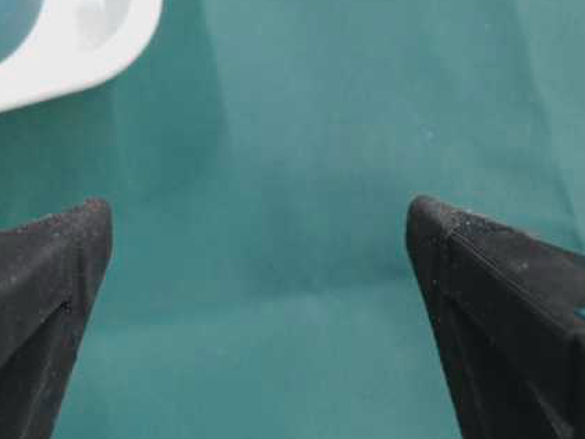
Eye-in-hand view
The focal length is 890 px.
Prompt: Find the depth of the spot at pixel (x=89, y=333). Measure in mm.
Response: It's about 303 millimeters away.

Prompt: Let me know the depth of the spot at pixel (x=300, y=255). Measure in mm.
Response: About 305 millimeters.

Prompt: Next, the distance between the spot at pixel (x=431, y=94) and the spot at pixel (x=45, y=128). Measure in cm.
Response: Approximately 14.3 centimeters.

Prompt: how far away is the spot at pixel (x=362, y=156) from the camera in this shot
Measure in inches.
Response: Around 12.3 inches.

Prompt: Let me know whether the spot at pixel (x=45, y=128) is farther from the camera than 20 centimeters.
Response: Yep

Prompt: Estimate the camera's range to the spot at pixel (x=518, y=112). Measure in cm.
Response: Maybe 31.3 centimeters.

